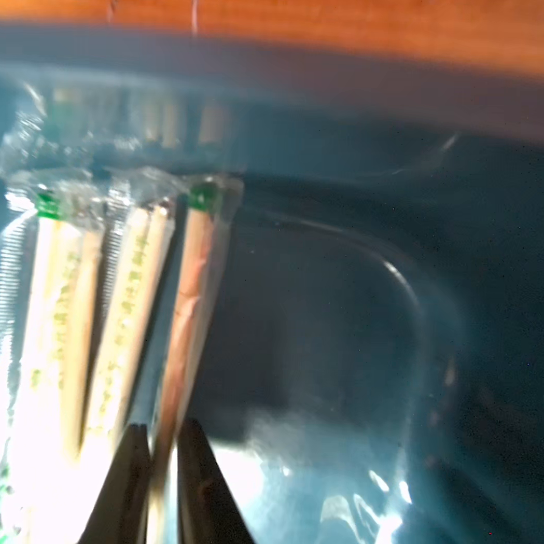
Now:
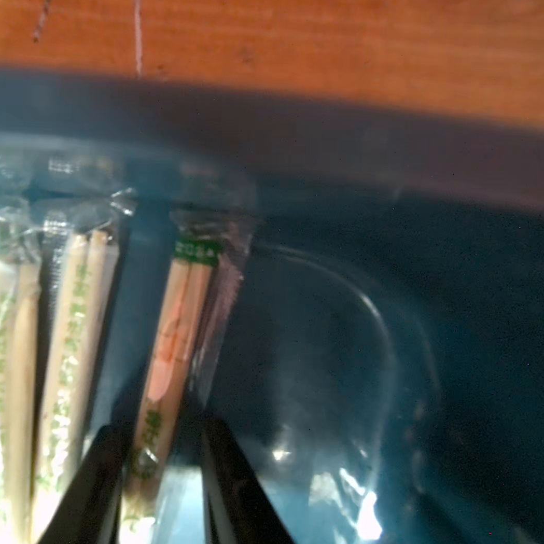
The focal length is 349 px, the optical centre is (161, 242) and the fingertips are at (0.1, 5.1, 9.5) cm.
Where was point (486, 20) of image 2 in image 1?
[530, 18]
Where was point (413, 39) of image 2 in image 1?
[455, 35]
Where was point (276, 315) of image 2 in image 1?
[313, 288]
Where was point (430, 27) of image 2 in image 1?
[473, 24]
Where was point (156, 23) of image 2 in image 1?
[211, 19]
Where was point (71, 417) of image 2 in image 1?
[123, 376]
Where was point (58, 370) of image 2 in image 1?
[114, 330]
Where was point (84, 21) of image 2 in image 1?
[147, 16]
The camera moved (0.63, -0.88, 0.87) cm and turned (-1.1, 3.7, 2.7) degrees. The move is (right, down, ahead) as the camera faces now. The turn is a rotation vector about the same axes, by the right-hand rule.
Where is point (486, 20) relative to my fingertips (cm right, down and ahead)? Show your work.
Same point in image 1: (530, 18)
Lens distortion: small
With the camera's turn undone = (530, 18) rotated by (1.1, -3.7, -2.7) degrees = (479, 7)
Disparity in y = 7 - 20 = -13 px
Pixels from centre = 7 - 242 = -235 px
Depth = (focal length * move down - pixels from centre * move ahead) / disparity = (349 * (-0.88) - (-235) * 0.87) / (-13) = (-307.12 - (-204.45)) / (-13) = -102.67 / (-13) = 7.9 cm
Right of the camera ≈ 7.4 cm
Down from the camera ≈ -4.7 cm
Offset = (right, down, depth) - fingertips = (7.4, -4.7, 7.9) - (0.1, 5.1, 9.5) = (7.3, -9.8, -1.6) cm
Between the fingers? no
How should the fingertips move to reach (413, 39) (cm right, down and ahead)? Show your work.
Same point in image 1: (455, 35)
Lens distortion: small, but non-square pixels can throw off triangulation
Estimated depth ≈ 8.6 cm
Right of the camera ≈ 6.2 cm
Down from the camera ≈ -4.7 cm
Offset = (right, down, depth) - fingertips = (6.2, -4.7, 8.6) - (0.1, 5.1, 9.5) = (6.1, -9.8, -0.9) cm
Between the fingers? no
